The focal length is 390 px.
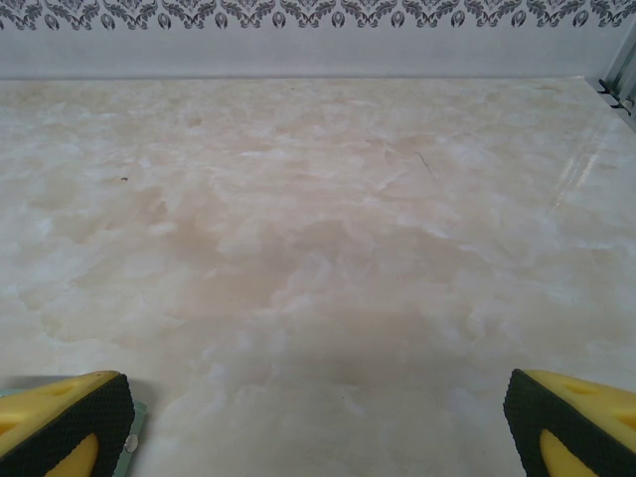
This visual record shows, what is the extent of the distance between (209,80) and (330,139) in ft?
0.526

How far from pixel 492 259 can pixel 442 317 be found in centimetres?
5.5

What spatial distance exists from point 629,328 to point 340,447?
160 mm

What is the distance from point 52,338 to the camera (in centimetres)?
20.0

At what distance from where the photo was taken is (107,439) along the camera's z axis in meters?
0.085

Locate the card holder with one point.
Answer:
[137, 434]

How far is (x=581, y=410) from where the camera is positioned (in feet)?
0.227

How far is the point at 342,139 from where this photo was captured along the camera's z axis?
0.318 metres

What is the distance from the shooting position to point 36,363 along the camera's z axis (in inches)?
7.51

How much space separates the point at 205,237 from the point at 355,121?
170 millimetres

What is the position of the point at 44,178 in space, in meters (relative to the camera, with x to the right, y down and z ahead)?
(-0.206, -0.048, 0.291)

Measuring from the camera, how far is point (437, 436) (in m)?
0.165

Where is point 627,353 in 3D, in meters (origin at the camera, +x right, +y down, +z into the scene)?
(0.151, 0.054, 0.189)

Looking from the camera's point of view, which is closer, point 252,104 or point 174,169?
point 174,169

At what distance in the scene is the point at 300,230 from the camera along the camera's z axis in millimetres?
250

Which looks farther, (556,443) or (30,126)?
(30,126)

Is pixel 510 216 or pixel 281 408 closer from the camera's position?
pixel 281 408

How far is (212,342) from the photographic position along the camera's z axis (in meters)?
0.197
